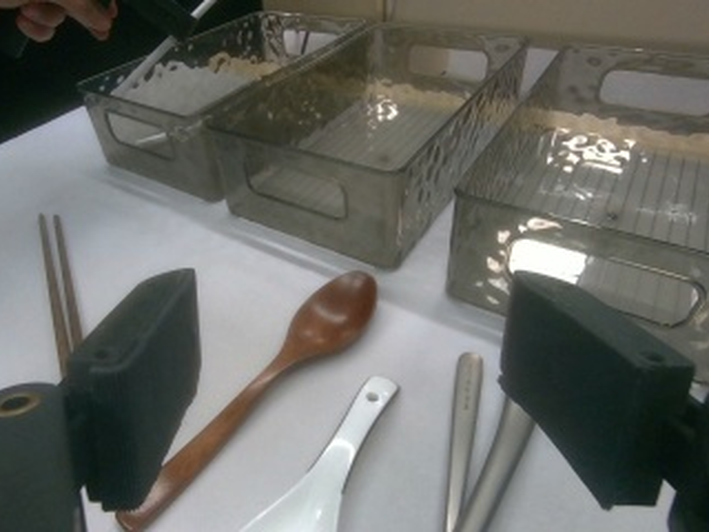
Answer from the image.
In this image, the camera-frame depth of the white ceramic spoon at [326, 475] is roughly 21.0 cm.
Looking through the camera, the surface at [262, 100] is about 39.0 cm away.
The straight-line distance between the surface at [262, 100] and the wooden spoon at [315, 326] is 21.4 cm.
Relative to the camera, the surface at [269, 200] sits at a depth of 34.5 cm.
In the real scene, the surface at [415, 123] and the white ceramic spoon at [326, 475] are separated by 37.0 cm, point to point.
